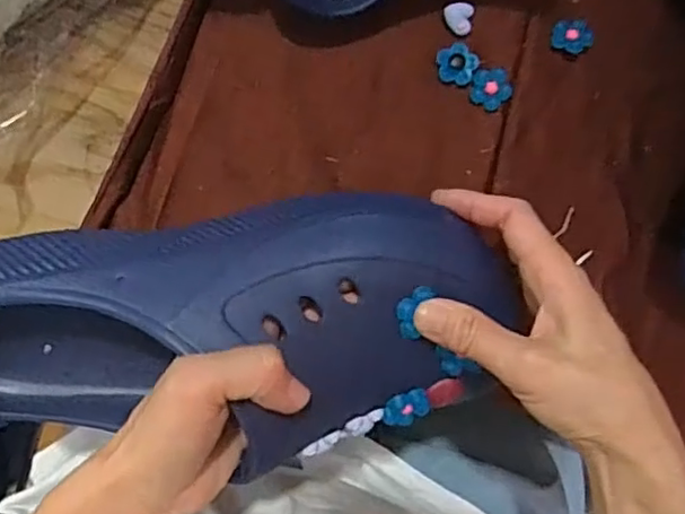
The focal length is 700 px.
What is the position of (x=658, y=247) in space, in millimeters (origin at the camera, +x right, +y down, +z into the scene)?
(198, -6, 437)

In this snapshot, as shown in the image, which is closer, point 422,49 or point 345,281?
point 345,281

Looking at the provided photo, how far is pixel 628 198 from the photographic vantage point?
438 millimetres

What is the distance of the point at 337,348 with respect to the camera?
322mm

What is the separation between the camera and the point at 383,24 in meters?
0.434

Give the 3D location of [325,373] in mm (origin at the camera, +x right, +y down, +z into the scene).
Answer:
(-8, 54, 323)

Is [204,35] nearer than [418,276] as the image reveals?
No

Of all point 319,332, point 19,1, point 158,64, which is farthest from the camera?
point 158,64

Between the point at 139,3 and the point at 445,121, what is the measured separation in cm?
19.9

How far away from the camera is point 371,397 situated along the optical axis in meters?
0.337

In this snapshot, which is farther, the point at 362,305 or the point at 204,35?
the point at 204,35

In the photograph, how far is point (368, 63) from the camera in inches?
17.05

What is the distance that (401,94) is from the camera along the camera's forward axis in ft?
1.418

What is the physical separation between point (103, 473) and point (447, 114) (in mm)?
282

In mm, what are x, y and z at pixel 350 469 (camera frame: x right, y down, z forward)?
(6, 154, 507)

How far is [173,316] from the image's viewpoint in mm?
292

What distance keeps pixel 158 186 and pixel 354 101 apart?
13.0 centimetres

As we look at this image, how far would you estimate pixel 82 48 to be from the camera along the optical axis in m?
0.410

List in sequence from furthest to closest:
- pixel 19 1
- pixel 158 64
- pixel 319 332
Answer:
pixel 158 64
pixel 19 1
pixel 319 332

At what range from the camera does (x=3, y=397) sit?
1.149 ft

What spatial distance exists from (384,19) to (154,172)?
17.0 cm

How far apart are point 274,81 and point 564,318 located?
22.4 cm

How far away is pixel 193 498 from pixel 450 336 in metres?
0.133
